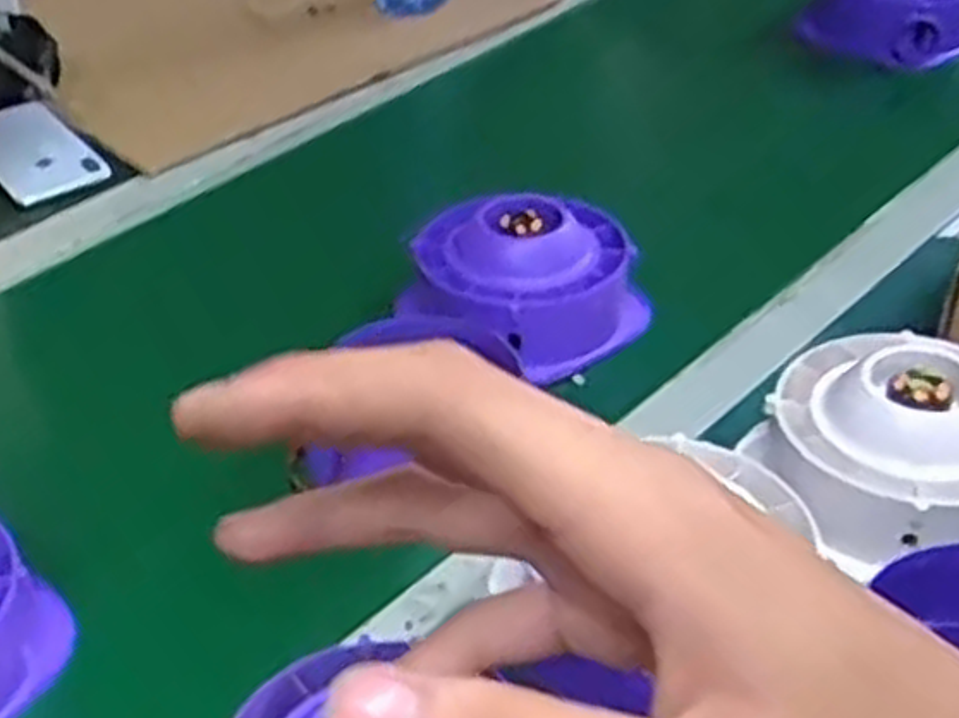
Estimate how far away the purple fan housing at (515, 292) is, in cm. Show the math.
Opposite edges: (395, 305), (652, 305)
Actual span ≈ 15.6 cm
Span in pixels = 652 - 395 = 257 px
Focal length ≈ 1210 px
Depth = focal length * actual span / span in pixels = 1210 * 15.6 / 257 = 73.4 cm
